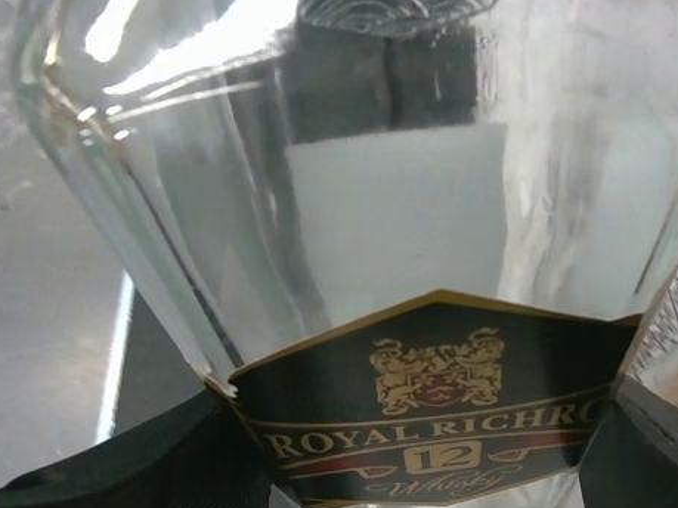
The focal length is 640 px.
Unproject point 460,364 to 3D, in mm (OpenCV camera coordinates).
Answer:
(15, 14, 78)

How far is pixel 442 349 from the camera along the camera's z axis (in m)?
0.08

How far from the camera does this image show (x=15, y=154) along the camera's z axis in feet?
1.28

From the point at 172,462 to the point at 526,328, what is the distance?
0.162 ft

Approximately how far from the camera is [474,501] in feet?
0.37

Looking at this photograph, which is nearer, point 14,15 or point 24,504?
point 24,504

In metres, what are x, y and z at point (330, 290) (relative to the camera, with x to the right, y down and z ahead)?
(-0.001, 0.004, 0.069)

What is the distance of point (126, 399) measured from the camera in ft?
1.06

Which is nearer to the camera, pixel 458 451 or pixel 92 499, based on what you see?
pixel 92 499

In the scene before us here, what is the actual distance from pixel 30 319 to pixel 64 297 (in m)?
0.03

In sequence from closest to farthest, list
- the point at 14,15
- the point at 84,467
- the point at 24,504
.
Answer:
the point at 24,504 → the point at 84,467 → the point at 14,15

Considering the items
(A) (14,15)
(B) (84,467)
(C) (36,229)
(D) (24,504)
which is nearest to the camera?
(D) (24,504)

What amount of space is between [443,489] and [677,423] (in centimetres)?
4.1

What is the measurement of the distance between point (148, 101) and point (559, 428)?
7.3 centimetres

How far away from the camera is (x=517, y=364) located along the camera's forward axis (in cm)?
7.8

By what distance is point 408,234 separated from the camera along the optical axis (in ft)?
0.21

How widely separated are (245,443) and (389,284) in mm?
56

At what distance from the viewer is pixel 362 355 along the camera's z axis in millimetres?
78

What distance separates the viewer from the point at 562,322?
73 millimetres

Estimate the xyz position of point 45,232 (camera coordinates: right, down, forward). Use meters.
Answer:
(-0.155, -0.011, 0.369)

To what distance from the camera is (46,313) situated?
1.172 feet

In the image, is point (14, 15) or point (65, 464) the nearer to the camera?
point (65, 464)

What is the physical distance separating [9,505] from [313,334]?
0.108ft
